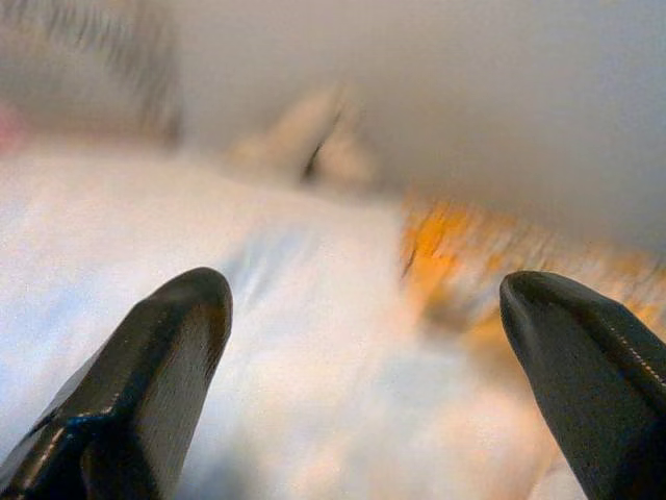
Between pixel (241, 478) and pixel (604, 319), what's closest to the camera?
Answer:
pixel (604, 319)
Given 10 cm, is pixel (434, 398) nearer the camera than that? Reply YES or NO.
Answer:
NO
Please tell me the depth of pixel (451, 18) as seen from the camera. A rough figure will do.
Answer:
85 cm
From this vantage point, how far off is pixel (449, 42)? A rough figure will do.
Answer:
87 cm
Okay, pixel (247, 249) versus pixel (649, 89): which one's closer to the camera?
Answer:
pixel (247, 249)
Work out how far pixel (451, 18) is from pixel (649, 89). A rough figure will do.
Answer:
41 cm
